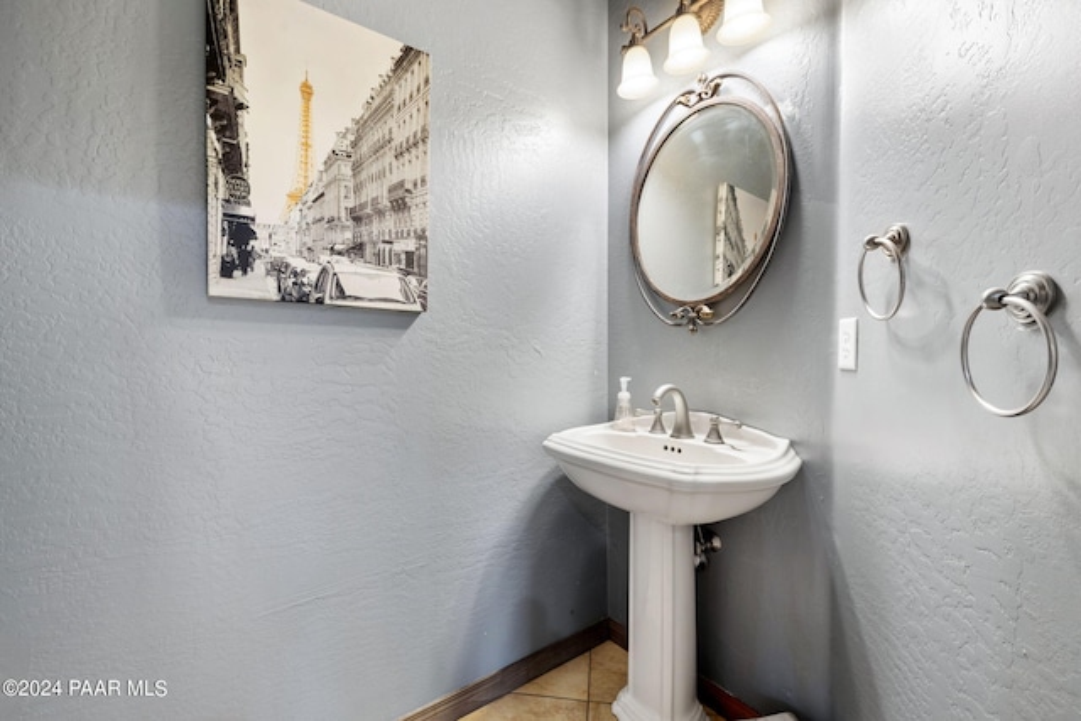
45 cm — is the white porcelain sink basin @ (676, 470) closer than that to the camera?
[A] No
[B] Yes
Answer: A
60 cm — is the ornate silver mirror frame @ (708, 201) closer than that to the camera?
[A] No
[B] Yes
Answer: A
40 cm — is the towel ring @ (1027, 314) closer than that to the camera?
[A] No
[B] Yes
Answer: A
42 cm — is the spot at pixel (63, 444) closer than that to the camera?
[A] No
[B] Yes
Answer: A
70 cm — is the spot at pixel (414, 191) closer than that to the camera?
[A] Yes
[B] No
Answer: B
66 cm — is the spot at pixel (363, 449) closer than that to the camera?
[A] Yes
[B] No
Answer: B
